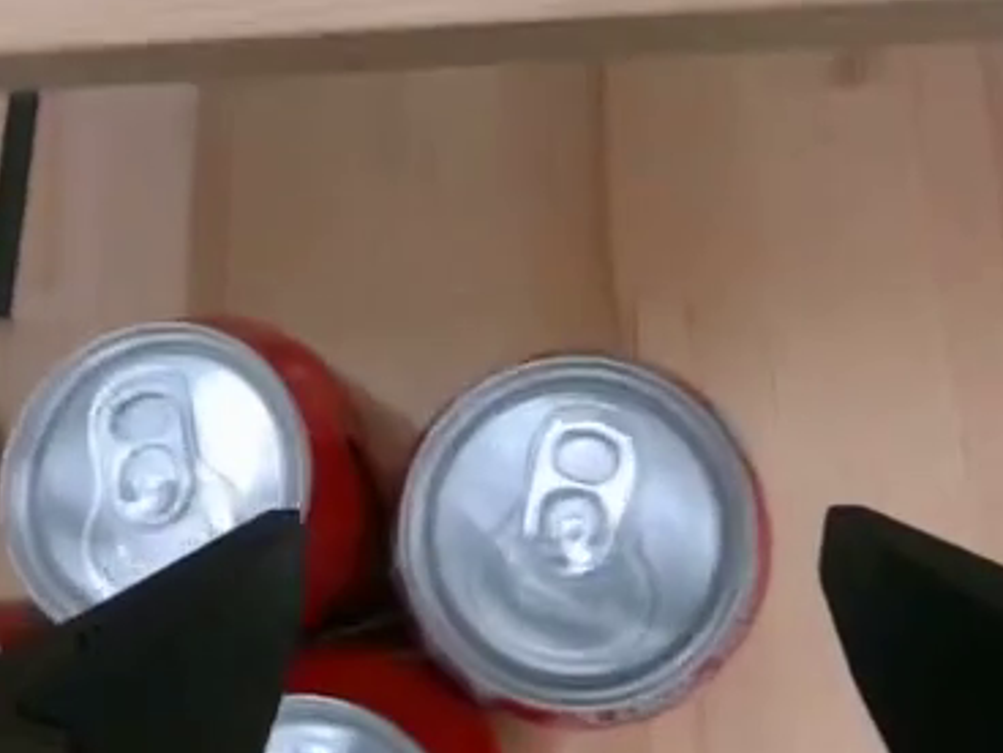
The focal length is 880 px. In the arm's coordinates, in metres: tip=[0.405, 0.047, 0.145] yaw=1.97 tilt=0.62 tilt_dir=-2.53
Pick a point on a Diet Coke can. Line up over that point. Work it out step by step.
Diet Coke can: at (584, 527)
Going straight down, the gripper lands at: (583, 549)
Gap right in the image ~ -0.001 m
Gap up in the image ~ 0.004 m
Image right, in the arm's axes = (cos(yaw), sin(yaw)) = (cos(1.97), sin(1.97)) = (-0.389, 0.921)
Image up, in the arm's axes = (-sin(yaw), cos(yaw)) = (-0.921, -0.389)
Move = gap right * image right + gap up * image up = -0.001 * (-0.389, 0.921) + 0.004 * (-0.921, -0.389) = (-0.003, -0.002) m
Goal = tip + move = (0.405, 0.047) + (-0.003, -0.002) = (0.402, 0.045) m
Distance to move = sqrt((-0.003)**2 + (-0.002)**2) = 0.004 m
Already lined up (within 0.02 m)? 0.004 < 0.02, so yes
